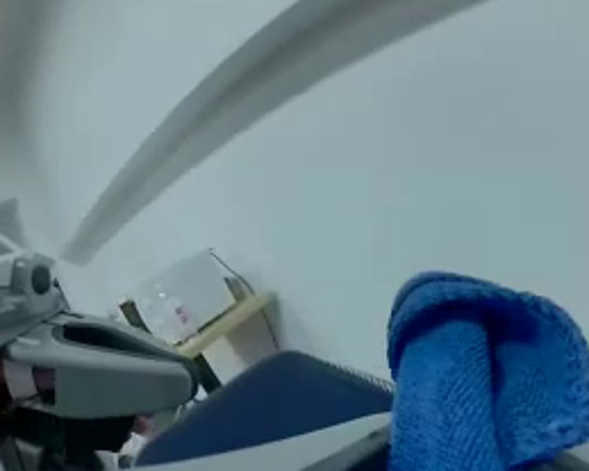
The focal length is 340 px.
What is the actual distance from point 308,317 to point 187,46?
1071 mm

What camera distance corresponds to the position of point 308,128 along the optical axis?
112.2 cm

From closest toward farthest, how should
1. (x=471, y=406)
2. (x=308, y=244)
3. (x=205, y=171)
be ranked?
(x=471, y=406) < (x=308, y=244) < (x=205, y=171)

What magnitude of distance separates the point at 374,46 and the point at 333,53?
0.457 feet

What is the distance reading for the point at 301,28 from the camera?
0.976 meters

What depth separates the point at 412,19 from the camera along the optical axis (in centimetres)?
79.4

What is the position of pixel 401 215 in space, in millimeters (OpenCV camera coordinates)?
(310, -62, 994)

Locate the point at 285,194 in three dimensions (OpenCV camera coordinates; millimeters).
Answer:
(-34, -144, 1274)

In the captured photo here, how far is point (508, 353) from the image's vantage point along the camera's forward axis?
7.2cm

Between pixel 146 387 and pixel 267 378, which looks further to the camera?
pixel 267 378

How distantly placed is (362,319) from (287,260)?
367mm

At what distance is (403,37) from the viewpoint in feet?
2.713

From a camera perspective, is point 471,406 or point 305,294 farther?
point 305,294

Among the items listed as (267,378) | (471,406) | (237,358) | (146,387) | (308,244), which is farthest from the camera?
(237,358)

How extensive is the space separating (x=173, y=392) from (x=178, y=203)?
1.622 meters

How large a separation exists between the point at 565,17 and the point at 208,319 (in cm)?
146.0

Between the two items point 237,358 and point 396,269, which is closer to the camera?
point 396,269

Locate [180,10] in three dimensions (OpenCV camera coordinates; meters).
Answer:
(-0.436, -0.736, 1.129)

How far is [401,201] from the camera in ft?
3.217

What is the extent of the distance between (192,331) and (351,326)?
0.573 meters

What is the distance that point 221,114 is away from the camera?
4.494 ft

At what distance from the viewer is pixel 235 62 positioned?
1.084 m

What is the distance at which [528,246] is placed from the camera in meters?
0.761
